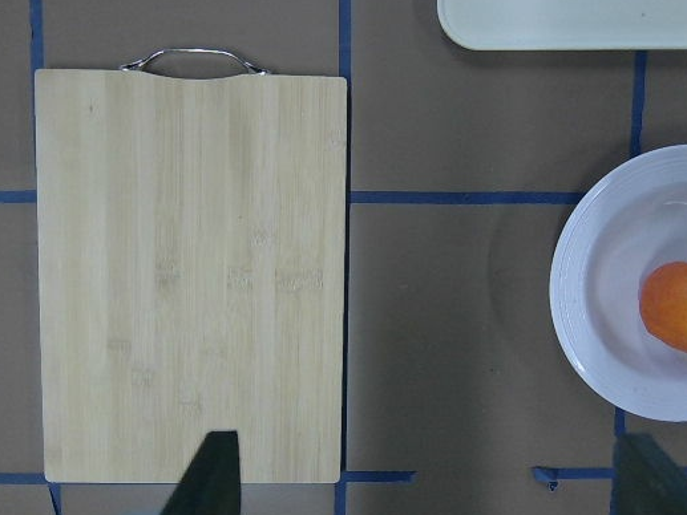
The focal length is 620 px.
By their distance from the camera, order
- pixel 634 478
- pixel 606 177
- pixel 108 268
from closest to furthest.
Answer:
pixel 634 478 < pixel 606 177 < pixel 108 268

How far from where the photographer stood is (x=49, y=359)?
1.685 feet

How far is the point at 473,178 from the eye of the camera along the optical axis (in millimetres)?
503

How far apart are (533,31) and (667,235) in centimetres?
20.2

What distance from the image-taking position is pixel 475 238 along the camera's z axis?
1.671ft

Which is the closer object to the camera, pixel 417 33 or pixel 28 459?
pixel 417 33

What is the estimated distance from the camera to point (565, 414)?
0.53m

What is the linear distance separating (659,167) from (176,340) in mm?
409

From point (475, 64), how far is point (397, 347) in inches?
9.52

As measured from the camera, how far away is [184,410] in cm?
51.7

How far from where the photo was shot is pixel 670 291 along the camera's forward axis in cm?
46.1

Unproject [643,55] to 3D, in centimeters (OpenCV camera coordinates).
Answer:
(24.6, -16.6, 48.9)

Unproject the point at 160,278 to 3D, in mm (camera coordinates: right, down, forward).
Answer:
(-148, 16, 505)

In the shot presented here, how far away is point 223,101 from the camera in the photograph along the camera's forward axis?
488mm

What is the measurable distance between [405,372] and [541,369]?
0.382 ft

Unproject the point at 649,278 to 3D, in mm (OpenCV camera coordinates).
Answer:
(252, 17, 498)

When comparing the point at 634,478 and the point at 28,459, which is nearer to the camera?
the point at 634,478

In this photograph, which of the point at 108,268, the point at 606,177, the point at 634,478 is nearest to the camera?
the point at 634,478

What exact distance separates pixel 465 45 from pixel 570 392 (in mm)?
305

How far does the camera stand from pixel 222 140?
49.2 cm

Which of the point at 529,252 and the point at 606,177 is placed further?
the point at 529,252

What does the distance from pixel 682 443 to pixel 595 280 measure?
0.577ft

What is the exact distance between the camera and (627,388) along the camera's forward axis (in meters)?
0.49
